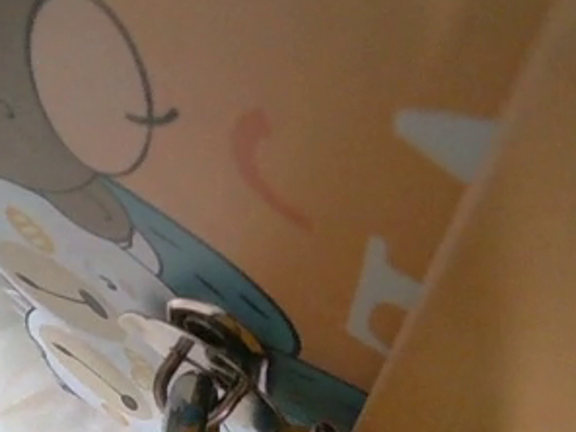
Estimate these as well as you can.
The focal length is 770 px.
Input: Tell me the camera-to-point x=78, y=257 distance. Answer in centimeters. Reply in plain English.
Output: Along the camera's viewing axis, point x=78, y=257 is 9.5 cm out.
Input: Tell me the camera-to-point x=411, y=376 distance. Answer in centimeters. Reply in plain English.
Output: Along the camera's viewing axis, point x=411, y=376 is 7.5 cm out.
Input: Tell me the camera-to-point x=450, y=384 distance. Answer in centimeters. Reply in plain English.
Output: Along the camera's viewing axis, point x=450, y=384 is 7.3 cm out.
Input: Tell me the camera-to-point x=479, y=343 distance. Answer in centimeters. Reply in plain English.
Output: Along the camera's viewing axis, point x=479, y=343 is 6.8 cm out.
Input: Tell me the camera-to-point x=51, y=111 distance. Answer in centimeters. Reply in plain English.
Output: Along the camera's viewing axis, point x=51, y=111 is 7.2 cm out.
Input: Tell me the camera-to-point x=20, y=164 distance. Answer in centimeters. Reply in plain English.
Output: Along the camera's viewing axis, point x=20, y=164 is 8.3 cm out.
